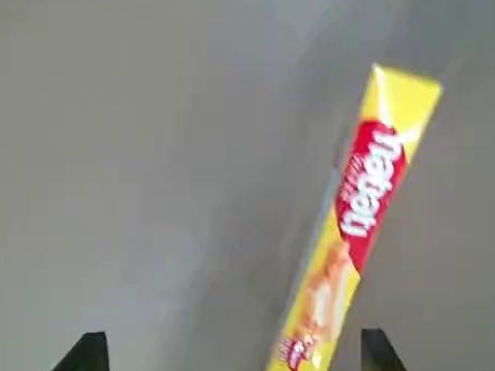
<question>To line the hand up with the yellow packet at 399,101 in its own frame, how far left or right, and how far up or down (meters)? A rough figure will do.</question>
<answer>It's 0.08 meters to the right and 0.09 meters up.</answer>
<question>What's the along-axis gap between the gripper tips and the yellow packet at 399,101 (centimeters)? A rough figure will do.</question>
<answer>Approx. 7 centimeters.</answer>
